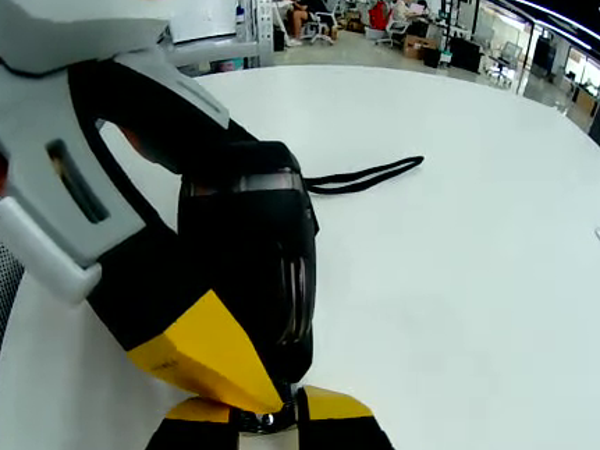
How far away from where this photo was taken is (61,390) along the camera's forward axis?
100 millimetres

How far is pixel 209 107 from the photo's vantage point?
128 mm

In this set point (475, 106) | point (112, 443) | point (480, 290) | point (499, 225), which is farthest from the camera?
point (475, 106)

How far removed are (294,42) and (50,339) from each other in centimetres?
423.8

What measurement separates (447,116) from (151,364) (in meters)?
0.42

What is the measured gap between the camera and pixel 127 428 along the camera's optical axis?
95 mm

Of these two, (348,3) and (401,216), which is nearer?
(401,216)

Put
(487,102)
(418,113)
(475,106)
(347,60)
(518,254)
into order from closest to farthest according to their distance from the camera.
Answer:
(518,254) < (418,113) < (475,106) < (487,102) < (347,60)

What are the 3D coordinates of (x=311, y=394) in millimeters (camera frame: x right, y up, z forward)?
(5, -60, 92)

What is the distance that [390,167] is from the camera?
0.24 m

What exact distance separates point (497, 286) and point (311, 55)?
361.4cm

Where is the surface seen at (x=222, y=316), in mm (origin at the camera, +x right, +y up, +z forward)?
(-21, -24, 74)

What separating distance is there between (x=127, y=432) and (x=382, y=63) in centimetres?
378.8

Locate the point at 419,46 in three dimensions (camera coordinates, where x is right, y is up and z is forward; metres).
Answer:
(1.709, 2.497, 3.318)

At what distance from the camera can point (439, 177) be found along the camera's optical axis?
24.1 cm

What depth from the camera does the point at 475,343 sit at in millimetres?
135

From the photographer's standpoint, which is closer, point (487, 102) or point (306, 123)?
point (306, 123)

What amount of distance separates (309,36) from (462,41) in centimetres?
230.2

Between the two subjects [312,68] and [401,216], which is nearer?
[401,216]

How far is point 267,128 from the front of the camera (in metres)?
0.28

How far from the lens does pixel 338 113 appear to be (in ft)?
1.04

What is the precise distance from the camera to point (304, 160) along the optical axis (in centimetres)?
24.4

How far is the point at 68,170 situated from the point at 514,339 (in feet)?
0.73
